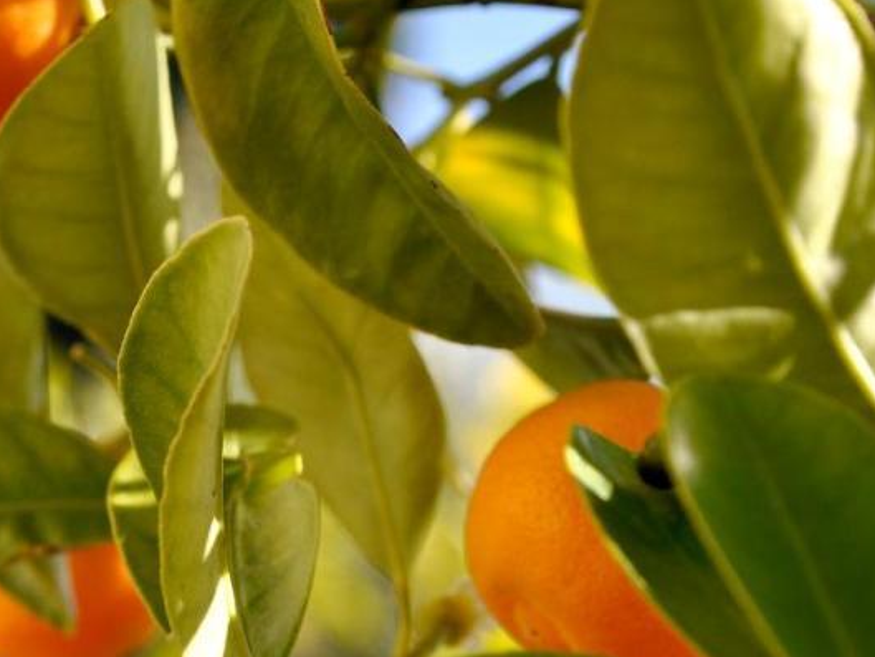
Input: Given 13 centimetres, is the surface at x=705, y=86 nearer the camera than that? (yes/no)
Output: No.
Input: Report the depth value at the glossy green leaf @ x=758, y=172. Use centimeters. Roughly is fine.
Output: Roughly 26 centimetres.
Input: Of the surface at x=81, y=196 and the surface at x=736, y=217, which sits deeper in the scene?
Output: The surface at x=81, y=196.
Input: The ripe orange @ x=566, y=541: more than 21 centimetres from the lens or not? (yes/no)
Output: Yes.
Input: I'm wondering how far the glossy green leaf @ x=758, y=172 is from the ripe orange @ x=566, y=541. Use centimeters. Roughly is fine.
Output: Roughly 6 centimetres.
